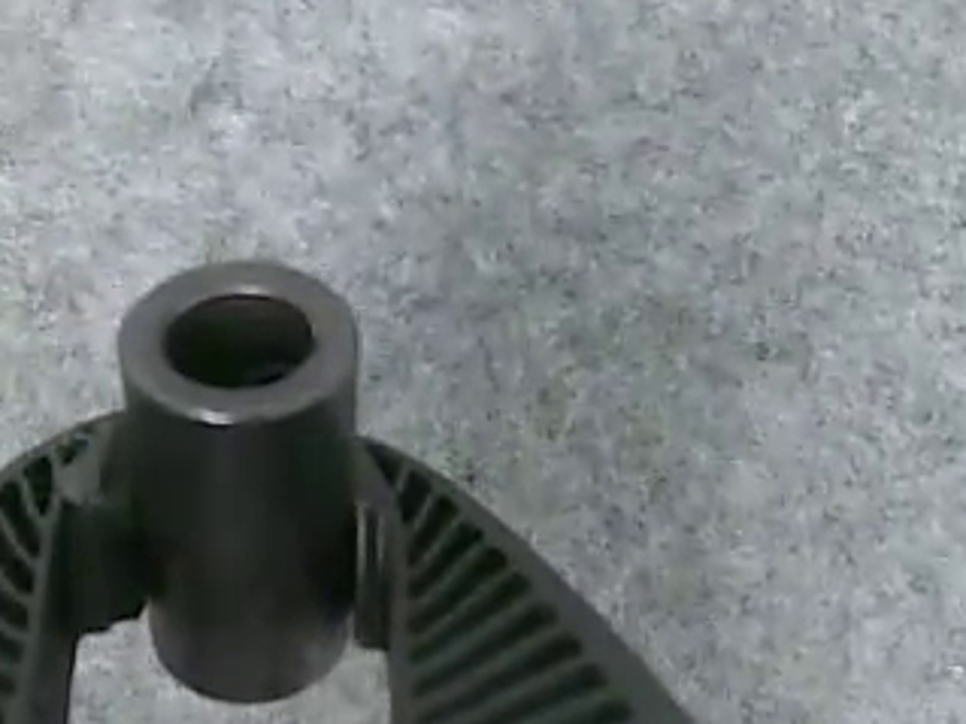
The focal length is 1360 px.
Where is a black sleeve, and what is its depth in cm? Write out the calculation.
Position in the image: (240, 452)
Opposite edges: (97, 479), (355, 485)
Size in pixels = sqrt((355 - 97)^2 + (485 - 479)^2) = 258 px
Actual size: about 2.3 cm
Distance = focal length * actual size / size in pixels = 1360 * 2.3 / 258 = 12.1 cm
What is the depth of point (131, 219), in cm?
24.1
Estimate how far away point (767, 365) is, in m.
0.24
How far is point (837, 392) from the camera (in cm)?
23.9
